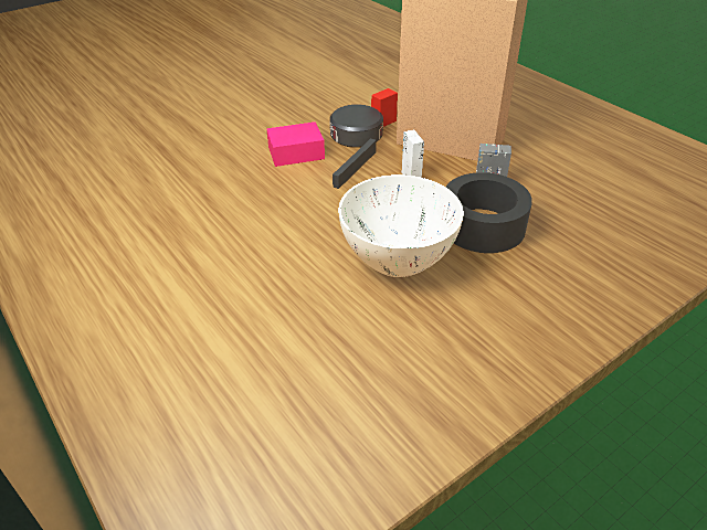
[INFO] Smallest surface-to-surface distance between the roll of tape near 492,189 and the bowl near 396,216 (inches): 0.4 inches
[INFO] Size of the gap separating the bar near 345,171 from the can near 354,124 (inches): 0.4 inches
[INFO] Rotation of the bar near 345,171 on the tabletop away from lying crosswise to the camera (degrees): 61 degrees
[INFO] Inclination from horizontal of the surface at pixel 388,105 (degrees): 90 degrees
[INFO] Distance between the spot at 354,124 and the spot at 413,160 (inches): 5.7 inches
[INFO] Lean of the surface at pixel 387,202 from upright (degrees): 24 degrees
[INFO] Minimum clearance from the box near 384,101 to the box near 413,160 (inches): 5.3 inches
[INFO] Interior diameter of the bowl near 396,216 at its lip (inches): 5.5 inches
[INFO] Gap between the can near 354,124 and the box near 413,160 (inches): 3.5 inches
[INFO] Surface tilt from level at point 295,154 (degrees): 90 degrees
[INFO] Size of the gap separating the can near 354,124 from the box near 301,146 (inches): 0.9 inches
